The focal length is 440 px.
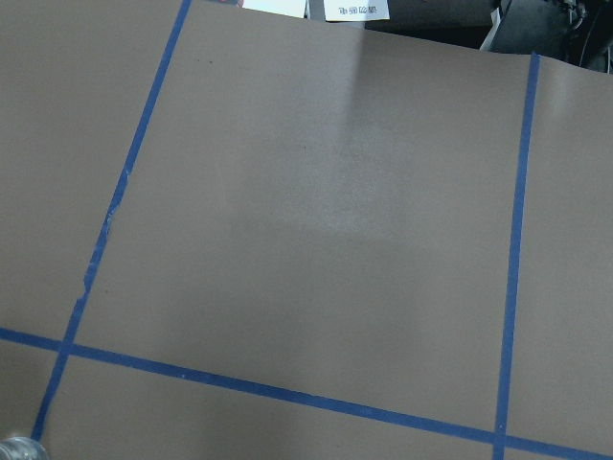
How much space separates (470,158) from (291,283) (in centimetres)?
22.8

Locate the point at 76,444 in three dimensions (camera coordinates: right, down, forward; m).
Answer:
(-0.203, 0.189, 0.387)

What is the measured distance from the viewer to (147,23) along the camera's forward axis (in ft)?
1.647

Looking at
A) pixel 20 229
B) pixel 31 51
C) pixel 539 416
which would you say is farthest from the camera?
pixel 31 51

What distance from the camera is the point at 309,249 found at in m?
0.437

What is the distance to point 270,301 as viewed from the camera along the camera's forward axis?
423 millimetres

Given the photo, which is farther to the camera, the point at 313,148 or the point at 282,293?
the point at 313,148

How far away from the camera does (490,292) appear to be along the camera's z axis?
1.408ft

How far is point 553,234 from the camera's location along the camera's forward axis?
44.6 cm

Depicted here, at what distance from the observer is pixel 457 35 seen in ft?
1.837

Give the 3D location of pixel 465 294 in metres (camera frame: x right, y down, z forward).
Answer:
(0.152, 0.064, 0.428)

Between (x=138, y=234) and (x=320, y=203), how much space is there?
0.183 meters

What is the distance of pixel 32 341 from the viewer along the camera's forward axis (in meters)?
0.409

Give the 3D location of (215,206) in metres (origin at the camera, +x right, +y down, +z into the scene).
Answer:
(-0.092, -0.022, 0.447)

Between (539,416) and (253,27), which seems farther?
(253,27)

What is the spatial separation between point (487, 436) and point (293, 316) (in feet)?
0.666

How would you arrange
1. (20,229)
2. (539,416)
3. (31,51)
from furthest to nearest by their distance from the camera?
(31,51) → (20,229) → (539,416)

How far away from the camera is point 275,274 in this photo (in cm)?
43.0

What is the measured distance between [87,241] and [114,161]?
3.43 inches

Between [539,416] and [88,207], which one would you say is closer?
[539,416]

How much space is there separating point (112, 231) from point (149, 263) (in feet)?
0.167

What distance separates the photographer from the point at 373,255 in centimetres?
43.7

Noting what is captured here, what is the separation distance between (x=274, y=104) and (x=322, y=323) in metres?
0.236
